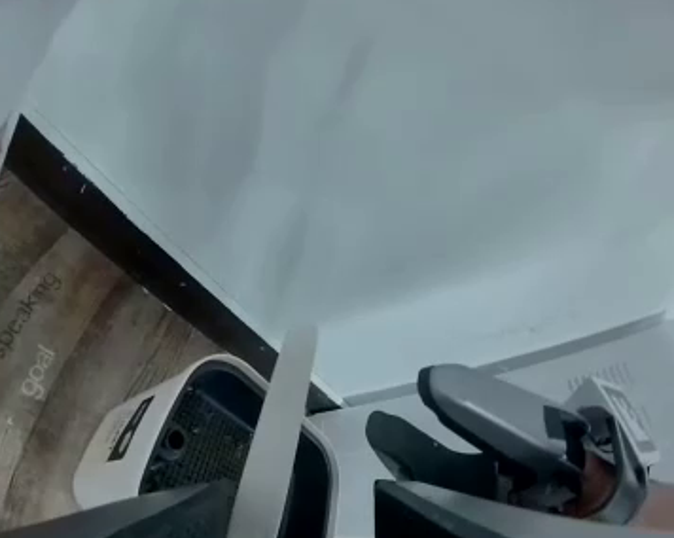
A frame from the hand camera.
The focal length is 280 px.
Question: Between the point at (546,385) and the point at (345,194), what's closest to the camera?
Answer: The point at (345,194)

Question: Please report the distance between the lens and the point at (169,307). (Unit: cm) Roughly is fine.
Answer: 38 cm

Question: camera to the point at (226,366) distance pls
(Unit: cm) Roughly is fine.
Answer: 23 cm

